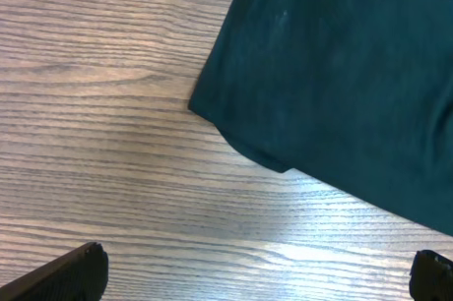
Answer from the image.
**Question:** How far is the garment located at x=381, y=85 from the tool's pointing line, up or down, in the wrist camera image in cm? Answer in a sentence.
**Answer:** The up/down offset of the garment from the tool axis, in the gripper's frame, is 0.7 cm up.

**Question:** Should the TCP slide left or right to align with the garment? Answer in a sentence.
**Answer:** With respect to the fingers, the garment is located on the right.

**Question:** Tell me whether the jaws would still fall short of the garment once pushed 8 cm along their axis.
**Answer:** yes

